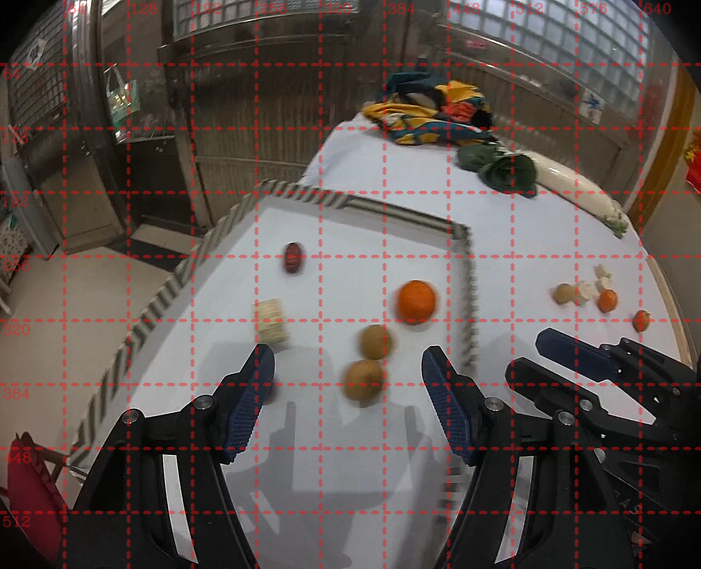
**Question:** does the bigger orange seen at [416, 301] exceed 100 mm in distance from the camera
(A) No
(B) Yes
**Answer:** B

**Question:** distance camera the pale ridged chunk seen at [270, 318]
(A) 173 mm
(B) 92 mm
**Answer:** A

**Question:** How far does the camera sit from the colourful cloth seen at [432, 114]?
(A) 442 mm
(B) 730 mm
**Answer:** A

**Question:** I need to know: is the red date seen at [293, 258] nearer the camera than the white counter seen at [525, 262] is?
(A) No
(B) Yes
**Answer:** B

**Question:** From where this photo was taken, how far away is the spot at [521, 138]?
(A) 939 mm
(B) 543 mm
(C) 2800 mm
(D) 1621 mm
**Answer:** B

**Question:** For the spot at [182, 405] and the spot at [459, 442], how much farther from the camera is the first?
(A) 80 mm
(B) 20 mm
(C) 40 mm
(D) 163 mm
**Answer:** A

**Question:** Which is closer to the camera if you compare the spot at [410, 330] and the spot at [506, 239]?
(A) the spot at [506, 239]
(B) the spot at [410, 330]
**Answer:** B

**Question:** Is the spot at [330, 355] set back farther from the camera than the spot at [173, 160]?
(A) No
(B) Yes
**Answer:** A

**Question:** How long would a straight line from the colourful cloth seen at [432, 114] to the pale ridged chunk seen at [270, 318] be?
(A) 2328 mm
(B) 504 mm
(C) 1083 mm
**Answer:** B

